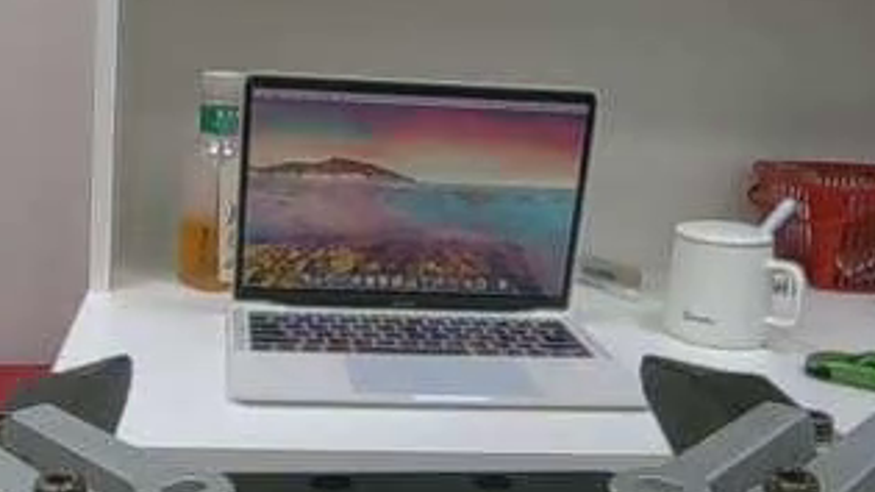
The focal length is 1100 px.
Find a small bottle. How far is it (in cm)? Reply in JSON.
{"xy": [212, 173], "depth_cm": 96.6}
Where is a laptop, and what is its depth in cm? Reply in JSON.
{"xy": [412, 209], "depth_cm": 90.5}
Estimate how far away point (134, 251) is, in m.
1.10
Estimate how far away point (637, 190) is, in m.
1.24
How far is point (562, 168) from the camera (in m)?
0.91
